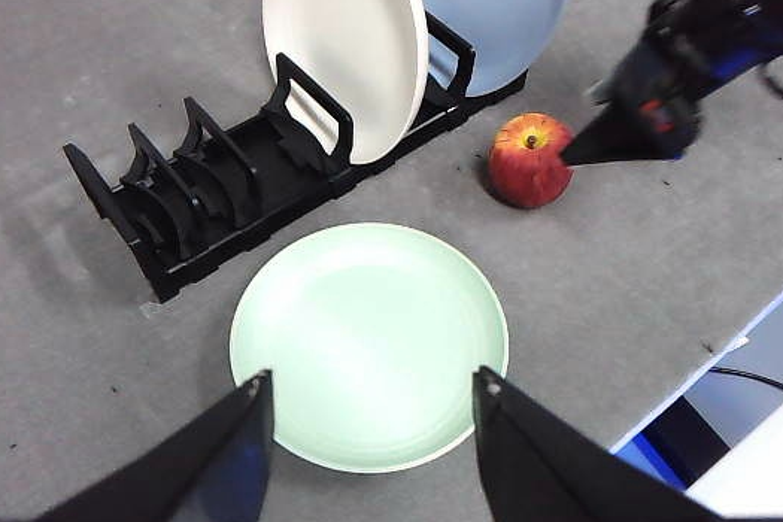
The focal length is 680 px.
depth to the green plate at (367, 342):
51cm
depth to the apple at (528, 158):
54cm
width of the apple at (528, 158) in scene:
6cm
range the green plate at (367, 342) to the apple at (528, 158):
19cm
